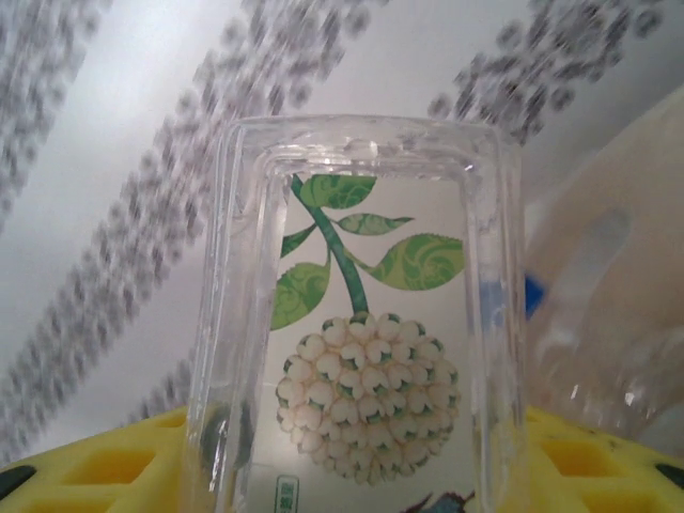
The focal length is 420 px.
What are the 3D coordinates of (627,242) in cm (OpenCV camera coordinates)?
(17.3, -1.2, 25.3)

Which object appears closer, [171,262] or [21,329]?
[171,262]

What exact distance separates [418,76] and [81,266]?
1.101 ft

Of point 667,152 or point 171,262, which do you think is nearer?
point 667,152

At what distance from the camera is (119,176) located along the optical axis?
1.104 feet

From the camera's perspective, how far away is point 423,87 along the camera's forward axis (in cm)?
28.5

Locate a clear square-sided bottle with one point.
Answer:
[368,321]

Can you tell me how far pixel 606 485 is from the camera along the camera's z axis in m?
0.060

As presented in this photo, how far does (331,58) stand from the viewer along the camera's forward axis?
0.280 m

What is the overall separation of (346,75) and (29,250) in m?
0.326

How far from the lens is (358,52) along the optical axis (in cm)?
27.7

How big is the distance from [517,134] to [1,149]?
1.305 ft

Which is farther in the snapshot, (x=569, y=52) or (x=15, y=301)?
(x=15, y=301)

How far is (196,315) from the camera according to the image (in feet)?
1.334

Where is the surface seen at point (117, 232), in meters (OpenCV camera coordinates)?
(-0.196, -0.025, 0.363)

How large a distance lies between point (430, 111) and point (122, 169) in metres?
0.242

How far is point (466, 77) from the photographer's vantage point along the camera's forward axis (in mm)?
280

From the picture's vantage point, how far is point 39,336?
0.435 m
